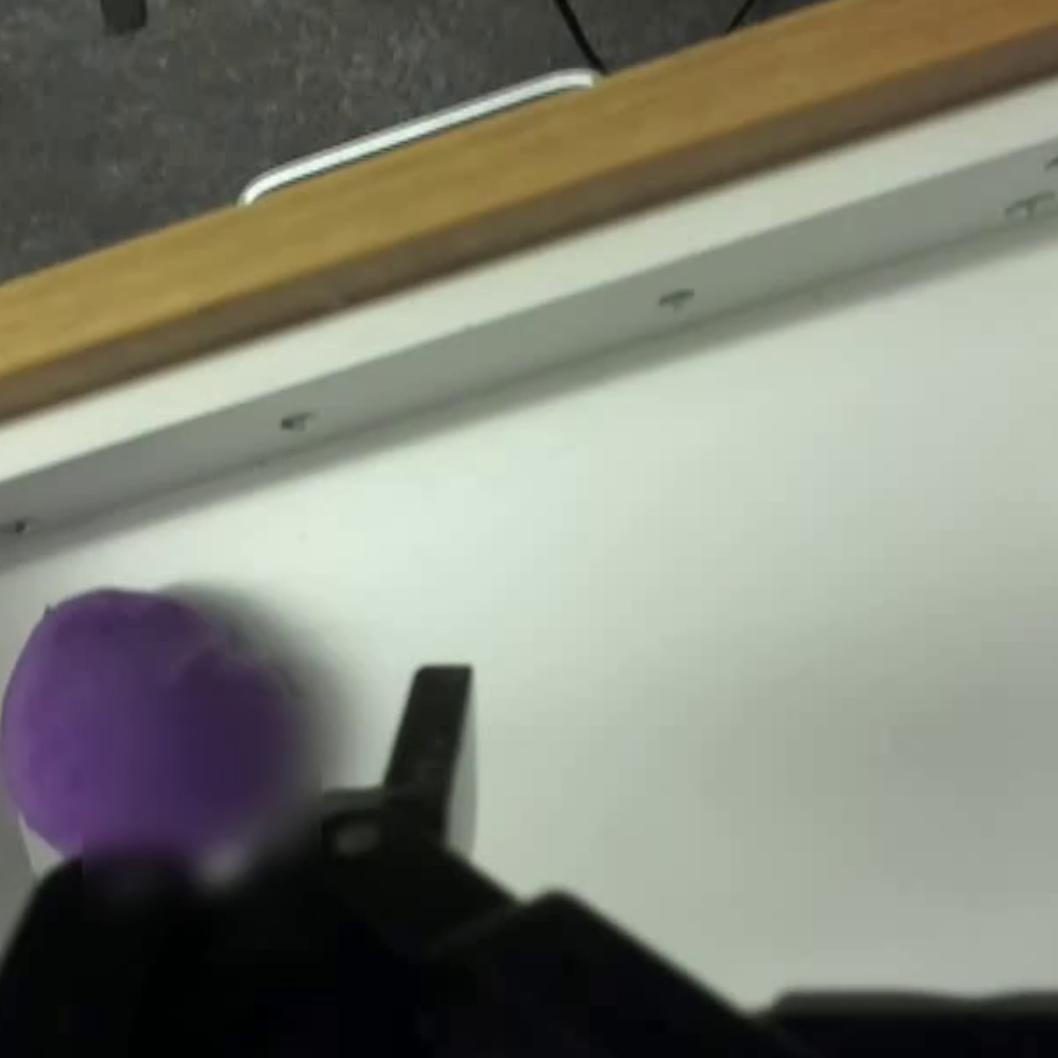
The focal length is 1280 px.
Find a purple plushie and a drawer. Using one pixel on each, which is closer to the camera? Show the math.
Purple plushie: pixel (153, 756), depth ≈ 31.2 cm
Drawer: pixel (976, 424), depth ≈ 35.4 cm
Comparison: 31.2 < 35.4
Closer to the camera: purple plushie
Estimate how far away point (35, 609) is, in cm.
38.6
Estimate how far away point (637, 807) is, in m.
0.365
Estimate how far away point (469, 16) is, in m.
1.099
